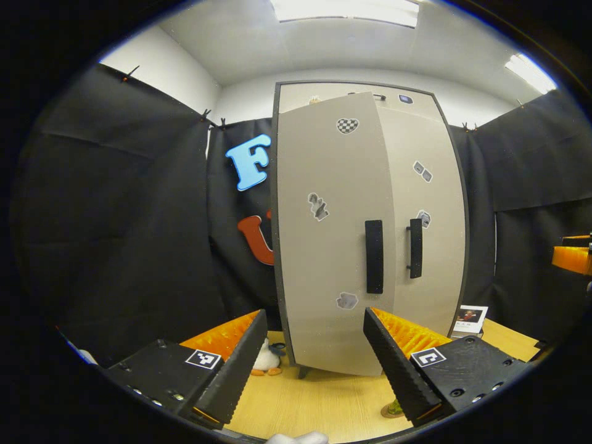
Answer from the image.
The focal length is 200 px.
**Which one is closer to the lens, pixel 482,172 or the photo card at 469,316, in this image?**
The photo card at 469,316 is nearer the lens.

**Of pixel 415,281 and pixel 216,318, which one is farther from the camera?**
Pixel 216,318 is farther.

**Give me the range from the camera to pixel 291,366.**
Estimated at 467 mm.

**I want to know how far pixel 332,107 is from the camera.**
It's about 342 mm away.

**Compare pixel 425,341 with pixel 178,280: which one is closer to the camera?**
Pretty sure it's pixel 425,341.

